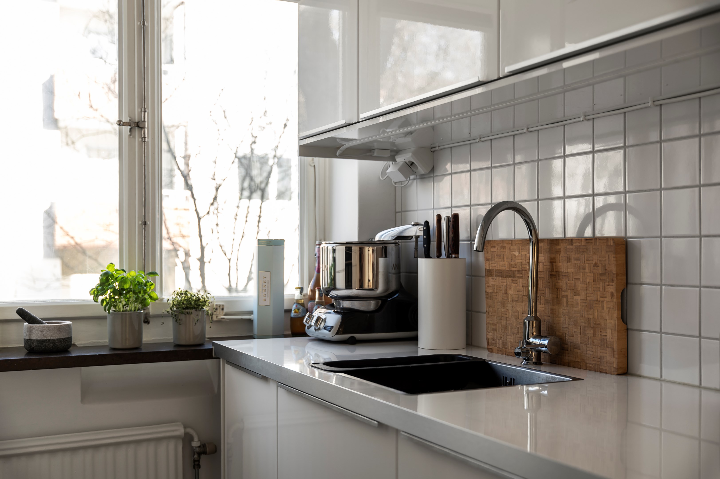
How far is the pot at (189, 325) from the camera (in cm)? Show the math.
Edge pixels: (189, 310), (189, 345)
Physical span ~ 10.9 cm
Span in the image = 345 - 310 = 35 px
Focal length ~ 800 px
Distance from the camera = focal length * physical span / span in the image = 800 * 10.9 / 35 = 249.1 cm
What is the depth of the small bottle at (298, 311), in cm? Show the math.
Edge pixels: (300, 286), (297, 335)
Physical span ~ 16.6 cm
Span in the image = sqrt((300 - 297)**2 + (335 - 286)**2) = 49 px
Distance from the camera = focal length * physical span / span in the image = 800 * 16.6 / 49 = 271.0 cm
